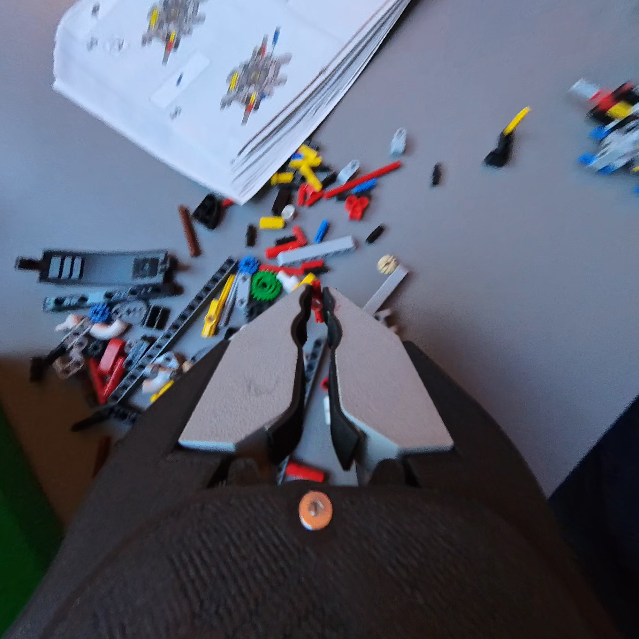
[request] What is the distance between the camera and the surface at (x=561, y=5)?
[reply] Close to 23.3 cm.
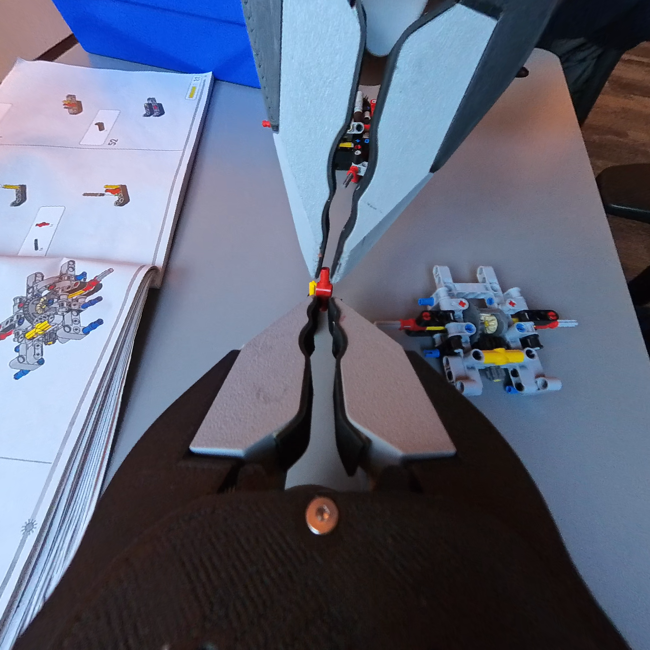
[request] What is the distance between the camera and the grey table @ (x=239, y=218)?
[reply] Close to 21.8 cm.
